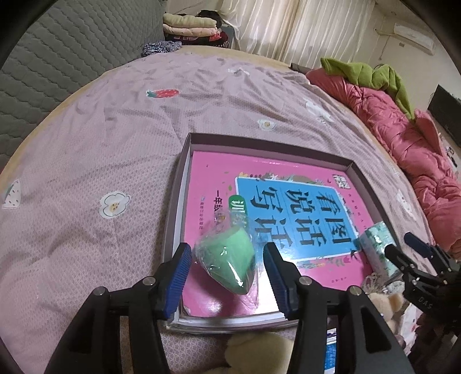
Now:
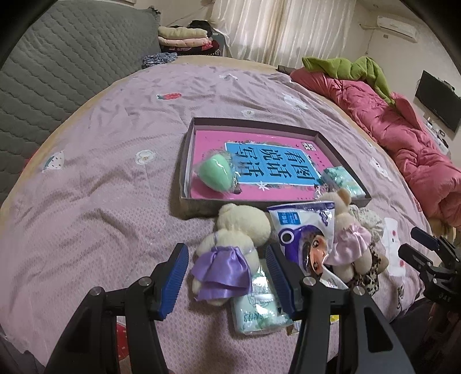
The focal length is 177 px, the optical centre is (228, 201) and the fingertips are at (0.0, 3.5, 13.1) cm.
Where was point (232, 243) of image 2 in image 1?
out of view
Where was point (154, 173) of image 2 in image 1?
[126, 238]
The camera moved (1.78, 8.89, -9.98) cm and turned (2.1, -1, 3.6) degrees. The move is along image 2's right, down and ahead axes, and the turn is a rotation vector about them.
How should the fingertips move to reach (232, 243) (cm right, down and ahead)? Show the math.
Match in image 1: out of view, so can't triangulate
Depth by eye: about 15.4 cm
Right of the camera = (x - centre x) * depth / focal length = (232 - 228) * 15.4 / 177 = 0.3 cm
Down from the camera = (y - centre y) * depth / focal length = (243 - 201) * 15.4 / 177 = 3.7 cm
From the fingertips = (right, down, depth) - fingertips = (0.3, 3.7, 15.4) - (0.0, 3.5, 13.1) = (0.3, 0.2, 2.3) cm
Between the fingers? no
